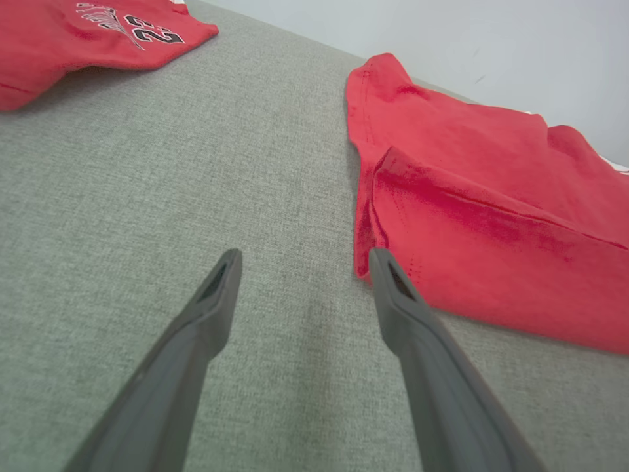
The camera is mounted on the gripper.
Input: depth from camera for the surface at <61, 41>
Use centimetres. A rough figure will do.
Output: 14 centimetres.
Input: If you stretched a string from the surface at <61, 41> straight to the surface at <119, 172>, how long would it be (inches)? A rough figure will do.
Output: 3 inches.
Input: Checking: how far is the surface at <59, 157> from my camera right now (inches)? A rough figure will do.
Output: 5 inches.
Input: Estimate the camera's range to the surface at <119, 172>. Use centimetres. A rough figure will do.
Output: 14 centimetres.
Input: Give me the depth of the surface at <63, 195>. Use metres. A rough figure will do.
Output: 0.12 metres.
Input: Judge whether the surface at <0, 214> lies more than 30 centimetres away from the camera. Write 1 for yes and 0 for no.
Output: 0
